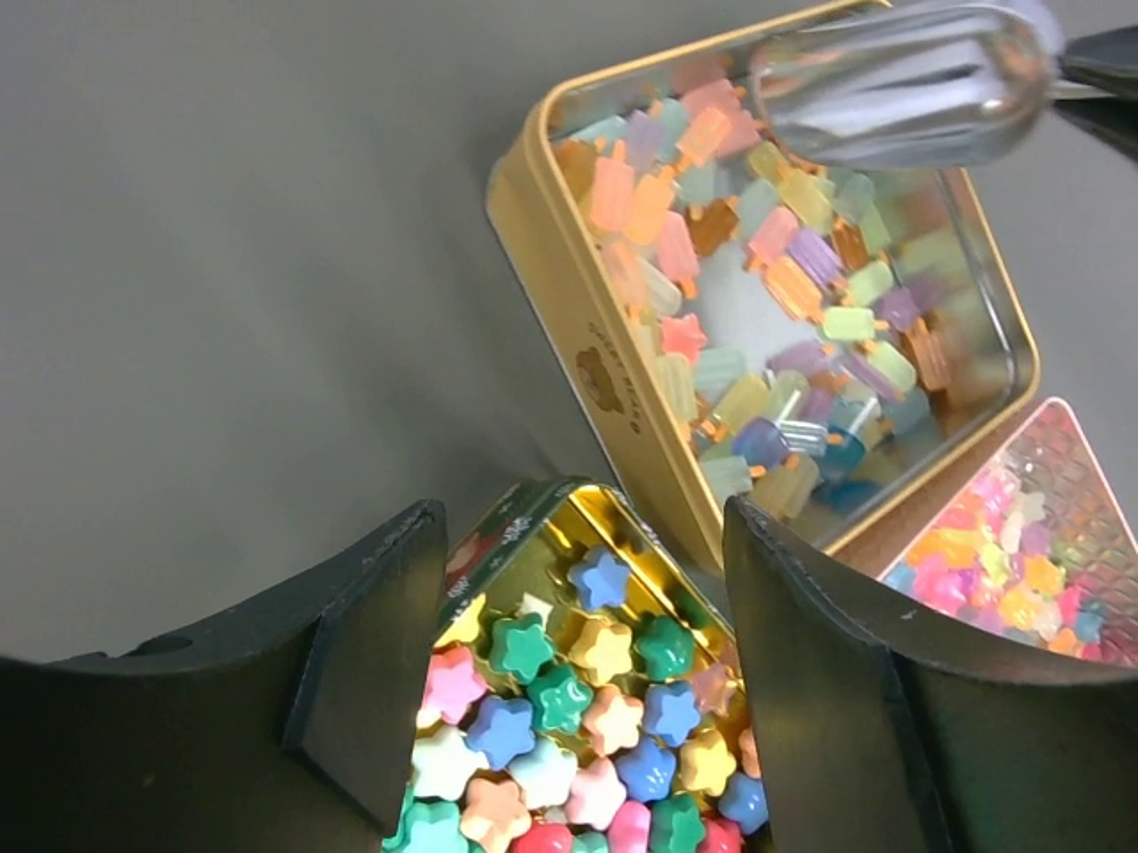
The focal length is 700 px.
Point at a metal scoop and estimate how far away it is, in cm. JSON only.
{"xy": [930, 84], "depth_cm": 23.2}
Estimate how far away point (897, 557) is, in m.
0.269
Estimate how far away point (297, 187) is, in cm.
23.4
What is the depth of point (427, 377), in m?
0.247
